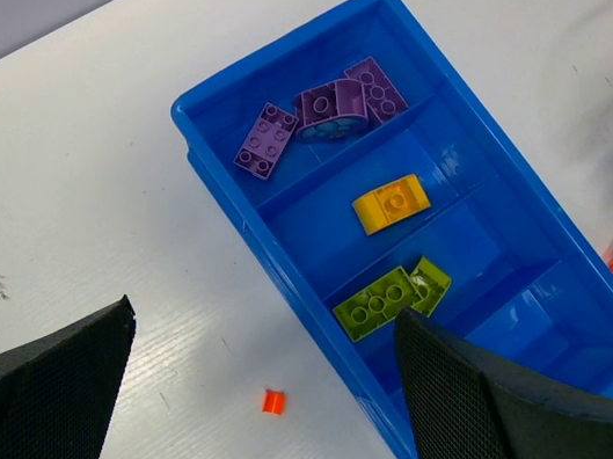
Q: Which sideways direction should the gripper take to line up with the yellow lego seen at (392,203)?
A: Right
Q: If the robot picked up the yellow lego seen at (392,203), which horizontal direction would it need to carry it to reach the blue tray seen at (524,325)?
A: Right
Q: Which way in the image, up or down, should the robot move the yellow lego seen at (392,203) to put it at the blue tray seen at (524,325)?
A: Down
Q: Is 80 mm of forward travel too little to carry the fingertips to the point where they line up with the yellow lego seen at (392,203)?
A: Yes
